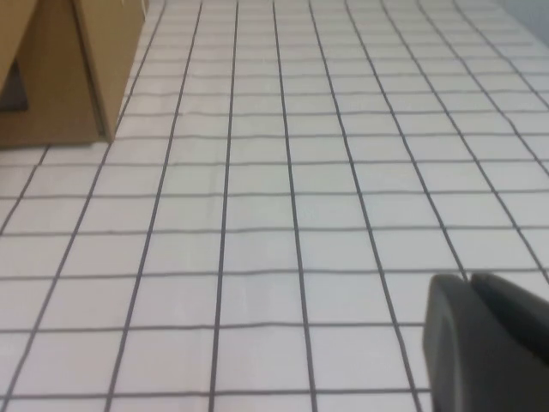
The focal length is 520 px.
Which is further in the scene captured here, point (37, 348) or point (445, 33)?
point (445, 33)

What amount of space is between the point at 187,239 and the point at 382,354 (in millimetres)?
146

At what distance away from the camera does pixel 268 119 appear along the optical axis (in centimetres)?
46.6

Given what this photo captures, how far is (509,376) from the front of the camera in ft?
0.219

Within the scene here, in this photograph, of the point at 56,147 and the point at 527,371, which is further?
the point at 56,147

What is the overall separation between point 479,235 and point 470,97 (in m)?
0.199

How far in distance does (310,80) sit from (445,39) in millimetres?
187

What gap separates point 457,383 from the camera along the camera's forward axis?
65 millimetres

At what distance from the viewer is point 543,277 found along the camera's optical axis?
1.040ft

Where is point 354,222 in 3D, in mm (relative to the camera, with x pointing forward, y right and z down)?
(356, 60, 8)

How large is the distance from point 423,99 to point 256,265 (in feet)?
0.867

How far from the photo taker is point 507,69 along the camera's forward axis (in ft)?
1.762

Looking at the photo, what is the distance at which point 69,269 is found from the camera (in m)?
0.325

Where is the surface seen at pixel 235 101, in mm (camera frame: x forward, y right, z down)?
(493, -30, -105)

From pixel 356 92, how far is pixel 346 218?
19.2cm

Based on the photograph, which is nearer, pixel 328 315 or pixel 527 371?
pixel 527 371

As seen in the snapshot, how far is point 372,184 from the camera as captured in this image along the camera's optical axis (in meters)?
0.389

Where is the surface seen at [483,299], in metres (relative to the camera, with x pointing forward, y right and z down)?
(0.097, 0.040, 0.016)

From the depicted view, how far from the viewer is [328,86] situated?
20.33 inches

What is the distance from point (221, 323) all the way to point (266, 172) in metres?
0.149

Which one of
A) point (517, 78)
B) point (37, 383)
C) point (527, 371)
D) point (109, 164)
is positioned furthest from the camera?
point (517, 78)

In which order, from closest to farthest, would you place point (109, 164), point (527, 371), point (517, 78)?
point (527, 371) < point (109, 164) < point (517, 78)

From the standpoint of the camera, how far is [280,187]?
38.9 centimetres
